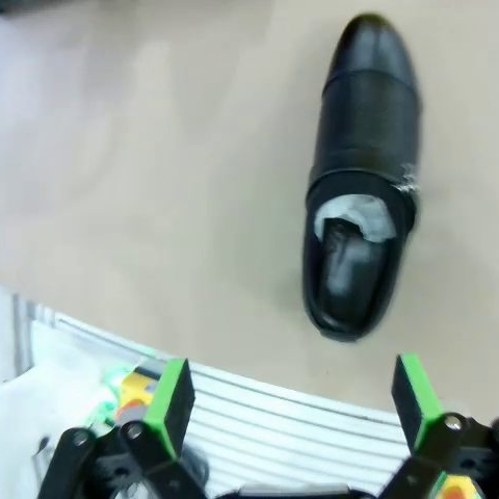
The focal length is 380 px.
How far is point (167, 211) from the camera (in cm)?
36.1
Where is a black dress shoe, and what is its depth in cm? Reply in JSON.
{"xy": [363, 194], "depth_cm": 23.6}
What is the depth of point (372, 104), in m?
0.249
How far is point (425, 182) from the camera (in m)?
0.315
